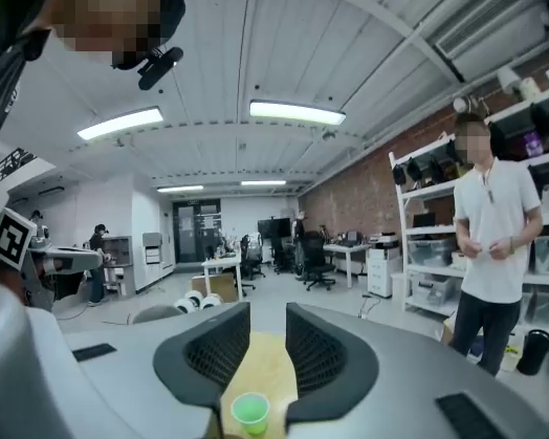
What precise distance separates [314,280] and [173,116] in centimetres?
370.4

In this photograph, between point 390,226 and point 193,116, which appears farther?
point 390,226

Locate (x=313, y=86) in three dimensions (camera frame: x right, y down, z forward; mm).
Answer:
(498, -1661, 1611)

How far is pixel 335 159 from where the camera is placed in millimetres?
3706

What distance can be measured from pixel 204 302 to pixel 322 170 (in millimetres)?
4270

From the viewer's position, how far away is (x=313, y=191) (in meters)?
4.896

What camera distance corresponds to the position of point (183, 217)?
16.295 ft

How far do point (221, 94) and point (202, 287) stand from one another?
2.785 m

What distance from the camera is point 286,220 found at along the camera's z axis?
219.77 inches

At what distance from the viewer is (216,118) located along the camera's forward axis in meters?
2.049

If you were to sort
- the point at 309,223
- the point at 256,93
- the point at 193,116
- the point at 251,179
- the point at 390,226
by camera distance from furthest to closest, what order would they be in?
the point at 309,223, the point at 251,179, the point at 390,226, the point at 193,116, the point at 256,93

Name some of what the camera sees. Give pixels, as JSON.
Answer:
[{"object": "green cup", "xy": [249, 412]}]

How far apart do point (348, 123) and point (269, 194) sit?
350.0 cm

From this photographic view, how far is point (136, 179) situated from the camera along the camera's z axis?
2.912m

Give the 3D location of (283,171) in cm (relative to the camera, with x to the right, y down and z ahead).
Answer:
(25.4, -136.5, 435.2)

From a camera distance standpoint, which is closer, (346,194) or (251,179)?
(346,194)

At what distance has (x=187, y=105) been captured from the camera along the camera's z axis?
166.2cm

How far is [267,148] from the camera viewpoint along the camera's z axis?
307.2 cm
